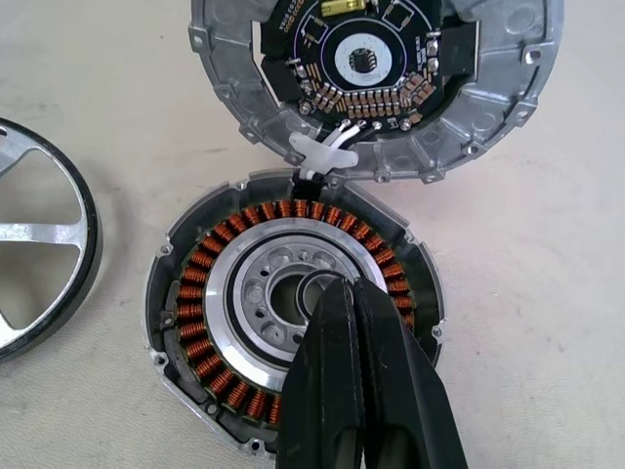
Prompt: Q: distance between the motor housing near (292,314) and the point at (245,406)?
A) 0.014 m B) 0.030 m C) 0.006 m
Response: B

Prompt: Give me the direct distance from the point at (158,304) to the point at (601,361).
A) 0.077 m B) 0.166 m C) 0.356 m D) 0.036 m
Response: B

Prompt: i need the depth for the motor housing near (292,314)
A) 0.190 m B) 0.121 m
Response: B

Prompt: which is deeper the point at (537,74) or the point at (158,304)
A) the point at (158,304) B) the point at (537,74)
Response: A

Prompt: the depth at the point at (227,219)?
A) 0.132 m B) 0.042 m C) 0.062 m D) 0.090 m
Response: A

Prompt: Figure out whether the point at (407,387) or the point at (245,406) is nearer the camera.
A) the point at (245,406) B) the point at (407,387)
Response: B

